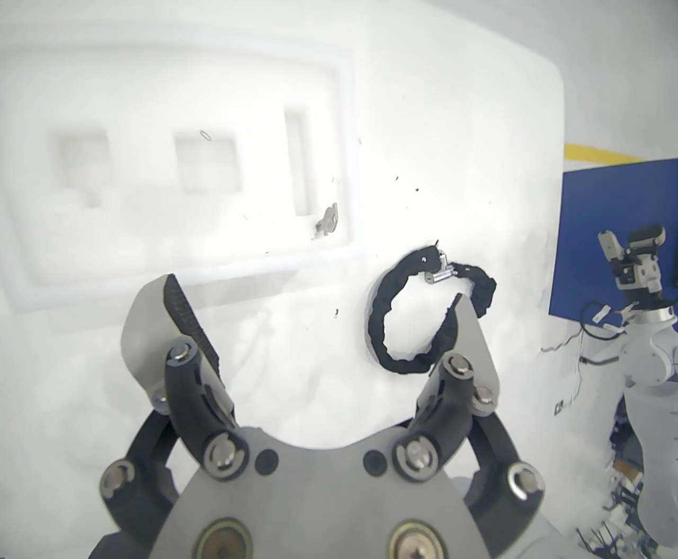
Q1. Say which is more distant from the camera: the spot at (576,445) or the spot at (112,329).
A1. spot at (576,445)

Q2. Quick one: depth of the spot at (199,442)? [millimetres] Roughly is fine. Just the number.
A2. 64

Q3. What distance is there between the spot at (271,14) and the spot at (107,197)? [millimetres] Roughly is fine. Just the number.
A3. 238

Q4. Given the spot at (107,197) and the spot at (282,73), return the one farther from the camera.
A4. spot at (282,73)

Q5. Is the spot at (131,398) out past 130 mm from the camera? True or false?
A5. True

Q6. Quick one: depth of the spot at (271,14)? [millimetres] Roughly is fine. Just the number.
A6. 235

